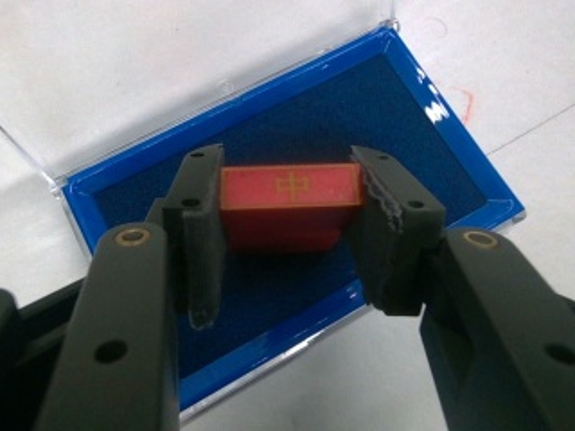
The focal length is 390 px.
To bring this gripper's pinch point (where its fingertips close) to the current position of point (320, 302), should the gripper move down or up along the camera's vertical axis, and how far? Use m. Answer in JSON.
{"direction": "down", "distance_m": 0.032}

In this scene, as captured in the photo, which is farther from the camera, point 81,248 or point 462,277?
point 81,248

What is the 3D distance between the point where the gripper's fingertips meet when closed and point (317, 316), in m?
0.041

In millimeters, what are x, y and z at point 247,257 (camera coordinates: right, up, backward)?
(-13, -14, -125)

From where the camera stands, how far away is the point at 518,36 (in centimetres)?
17.2

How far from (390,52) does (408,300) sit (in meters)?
0.099

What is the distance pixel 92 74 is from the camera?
152mm

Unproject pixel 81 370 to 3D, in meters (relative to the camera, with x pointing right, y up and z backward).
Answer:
(-0.026, -0.020, -0.047)

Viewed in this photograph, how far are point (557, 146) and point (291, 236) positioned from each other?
11.9 cm

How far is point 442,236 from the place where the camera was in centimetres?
8.1

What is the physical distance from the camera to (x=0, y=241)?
0.437ft

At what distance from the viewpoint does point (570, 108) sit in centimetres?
16.5

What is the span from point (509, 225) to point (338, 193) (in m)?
0.087

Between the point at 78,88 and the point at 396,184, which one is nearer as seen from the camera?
the point at 396,184

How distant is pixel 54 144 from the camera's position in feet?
0.471

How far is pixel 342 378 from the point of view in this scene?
13.2 cm

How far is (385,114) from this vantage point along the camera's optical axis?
0.465 feet

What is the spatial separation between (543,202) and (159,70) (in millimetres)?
158

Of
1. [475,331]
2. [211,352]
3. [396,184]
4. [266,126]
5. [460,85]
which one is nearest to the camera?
[475,331]

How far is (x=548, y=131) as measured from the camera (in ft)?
0.529

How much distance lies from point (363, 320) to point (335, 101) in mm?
78

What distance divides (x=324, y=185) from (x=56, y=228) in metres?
0.101

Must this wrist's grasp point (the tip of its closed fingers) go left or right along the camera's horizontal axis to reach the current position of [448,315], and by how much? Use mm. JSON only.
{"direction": "right", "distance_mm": 34}

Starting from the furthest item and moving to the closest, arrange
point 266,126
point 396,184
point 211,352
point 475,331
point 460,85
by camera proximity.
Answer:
1. point 460,85
2. point 266,126
3. point 211,352
4. point 396,184
5. point 475,331

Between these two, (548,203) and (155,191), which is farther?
(548,203)

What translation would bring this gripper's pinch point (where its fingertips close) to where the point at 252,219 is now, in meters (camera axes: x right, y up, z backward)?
(-0.006, -0.006, 0.008)

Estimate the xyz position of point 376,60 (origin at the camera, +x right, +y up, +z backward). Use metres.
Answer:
(0.033, 0.057, -0.146)
